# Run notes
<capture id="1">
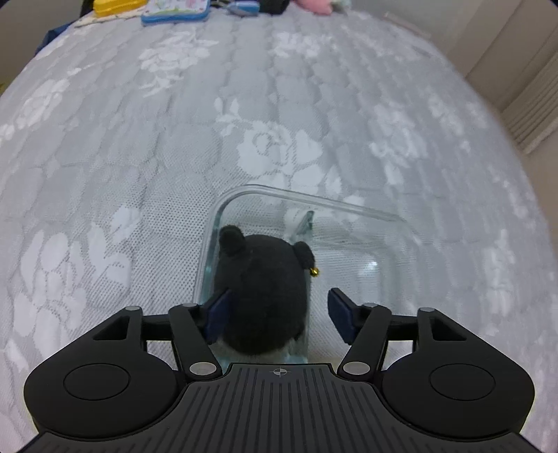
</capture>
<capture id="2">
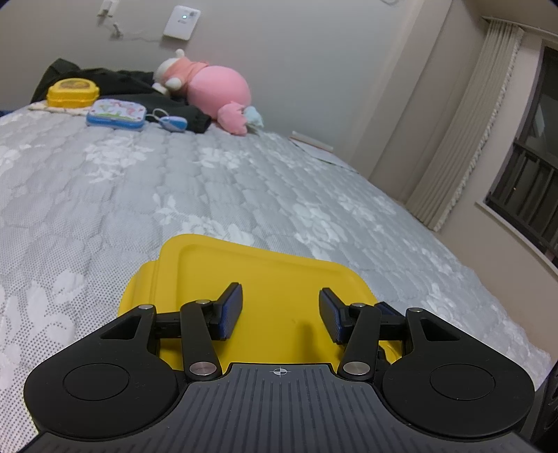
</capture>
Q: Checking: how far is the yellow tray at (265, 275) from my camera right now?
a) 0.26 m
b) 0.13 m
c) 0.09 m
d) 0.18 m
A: d)
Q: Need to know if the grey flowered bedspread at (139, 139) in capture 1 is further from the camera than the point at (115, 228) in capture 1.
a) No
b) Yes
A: b)
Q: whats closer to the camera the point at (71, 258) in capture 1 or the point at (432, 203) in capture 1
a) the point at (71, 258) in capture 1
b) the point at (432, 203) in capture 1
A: a)
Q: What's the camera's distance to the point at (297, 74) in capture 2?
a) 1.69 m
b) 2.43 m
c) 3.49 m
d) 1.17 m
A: d)
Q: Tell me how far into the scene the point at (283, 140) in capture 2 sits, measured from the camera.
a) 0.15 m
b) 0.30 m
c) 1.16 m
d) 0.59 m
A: c)
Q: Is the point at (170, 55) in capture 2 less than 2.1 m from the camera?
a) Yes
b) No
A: a)
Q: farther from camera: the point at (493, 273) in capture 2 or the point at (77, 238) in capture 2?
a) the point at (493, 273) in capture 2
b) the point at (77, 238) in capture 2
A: a)
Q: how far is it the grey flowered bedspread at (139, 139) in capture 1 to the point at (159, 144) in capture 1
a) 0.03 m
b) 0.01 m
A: a)
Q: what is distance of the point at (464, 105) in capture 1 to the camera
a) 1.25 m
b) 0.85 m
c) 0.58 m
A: c)
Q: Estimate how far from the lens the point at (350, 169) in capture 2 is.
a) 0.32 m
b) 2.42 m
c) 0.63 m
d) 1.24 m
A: d)
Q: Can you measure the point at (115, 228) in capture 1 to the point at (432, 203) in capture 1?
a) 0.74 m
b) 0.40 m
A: b)
